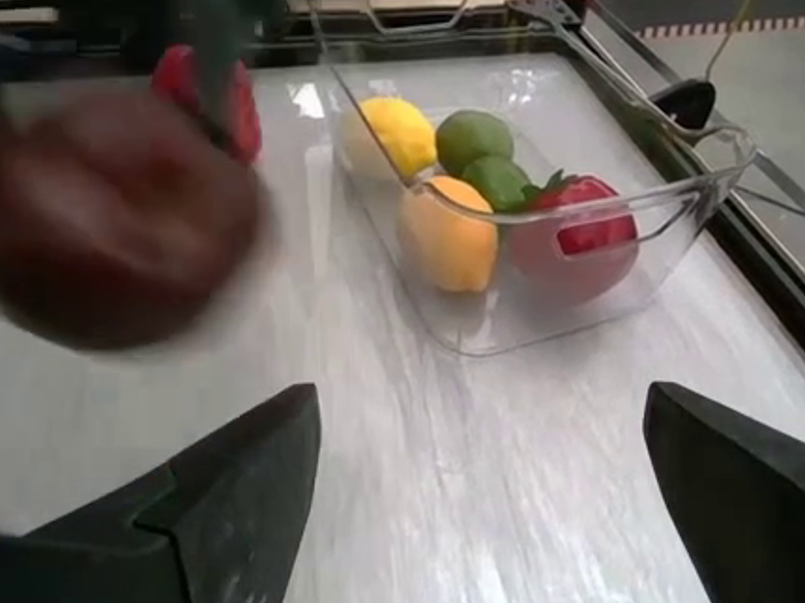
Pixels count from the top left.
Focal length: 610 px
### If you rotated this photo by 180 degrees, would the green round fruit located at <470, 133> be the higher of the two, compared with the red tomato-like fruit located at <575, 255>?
No.

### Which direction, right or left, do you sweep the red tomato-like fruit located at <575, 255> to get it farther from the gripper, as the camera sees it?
Right.

